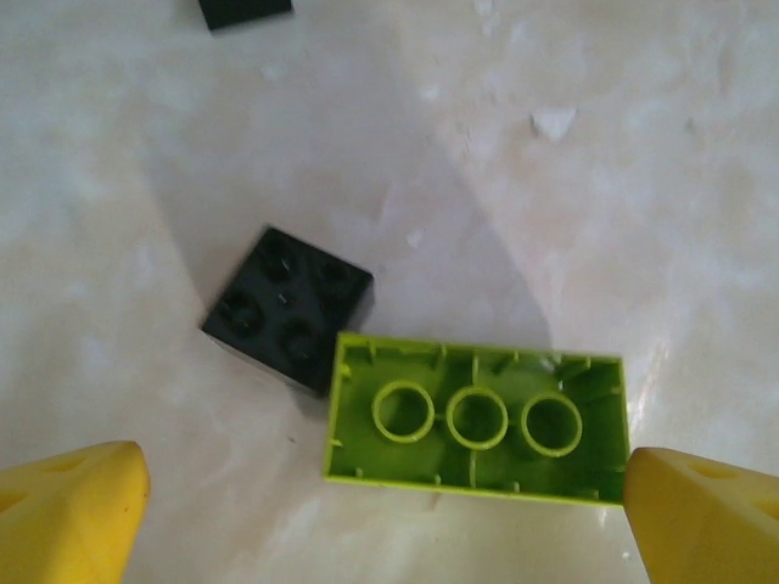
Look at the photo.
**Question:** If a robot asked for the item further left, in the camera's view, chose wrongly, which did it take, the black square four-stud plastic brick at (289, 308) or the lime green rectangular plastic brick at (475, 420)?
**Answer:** the lime green rectangular plastic brick

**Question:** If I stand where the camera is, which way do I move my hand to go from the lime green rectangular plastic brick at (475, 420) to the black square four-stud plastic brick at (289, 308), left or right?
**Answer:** left

